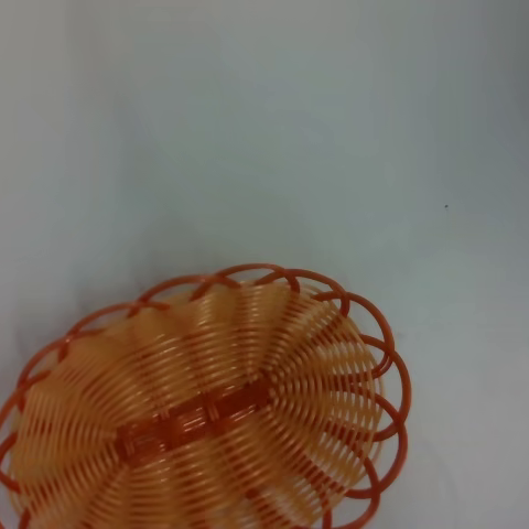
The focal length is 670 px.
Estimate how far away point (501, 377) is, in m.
0.31
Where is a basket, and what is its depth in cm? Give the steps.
Position in the image: (216, 401)
Opposite edges: (10, 396), (409, 396)
Apparent span = 409 - 10 = 399 px
Physical span: about 18.0 cm
Distance from the camera = focal length * physical span / apparent span = 670 * 18.0 / 399 = 30.2 cm
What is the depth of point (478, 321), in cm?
31.0
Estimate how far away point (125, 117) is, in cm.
30.0
